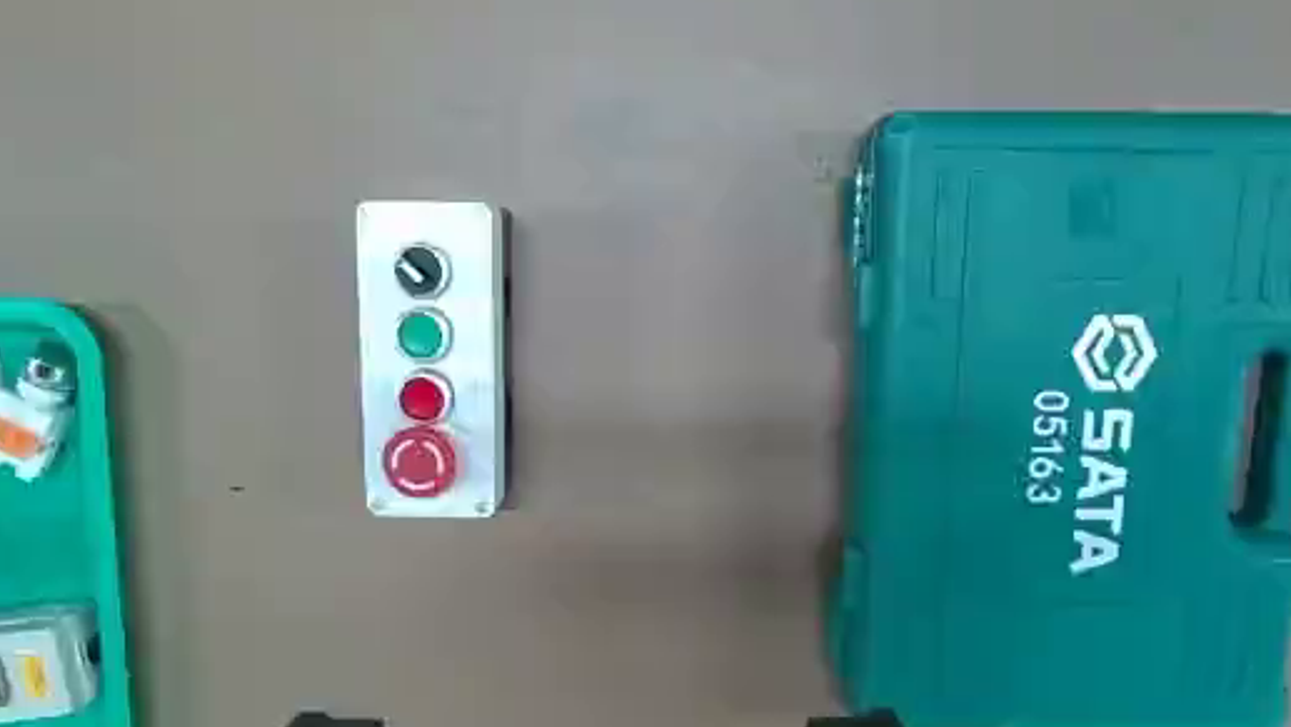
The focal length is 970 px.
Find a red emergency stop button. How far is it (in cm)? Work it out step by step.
Location: (418, 455)
Endpoints: (419, 425), (419, 498)
Size in pixels = 498 − 425 = 73 px
True size ≈ 3.8 cm
Depth = focal length × true size ÷ size in pixels = 970 × 3.8 ÷ 73 = 50.5 cm
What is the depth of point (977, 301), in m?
0.497
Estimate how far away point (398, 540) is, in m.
0.603
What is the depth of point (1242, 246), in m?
0.490
